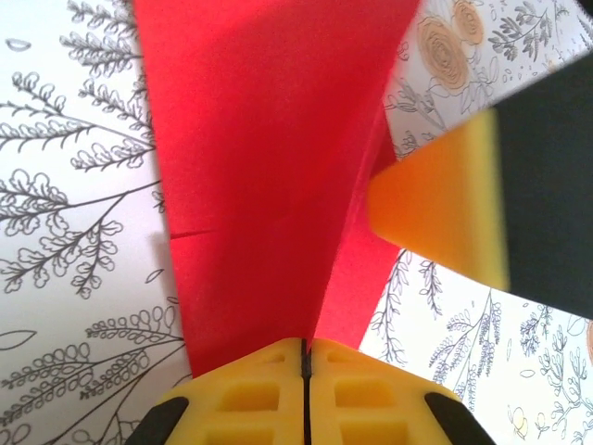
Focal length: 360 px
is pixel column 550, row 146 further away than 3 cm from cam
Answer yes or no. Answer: Yes
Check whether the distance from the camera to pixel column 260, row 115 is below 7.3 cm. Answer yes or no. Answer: No
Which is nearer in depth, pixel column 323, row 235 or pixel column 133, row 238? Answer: Pixel column 133, row 238
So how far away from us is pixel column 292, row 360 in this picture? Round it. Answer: About 8 cm
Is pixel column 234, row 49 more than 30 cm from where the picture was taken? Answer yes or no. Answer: No
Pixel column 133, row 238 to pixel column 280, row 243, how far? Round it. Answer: About 4 cm
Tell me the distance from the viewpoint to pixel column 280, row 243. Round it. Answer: About 11 cm
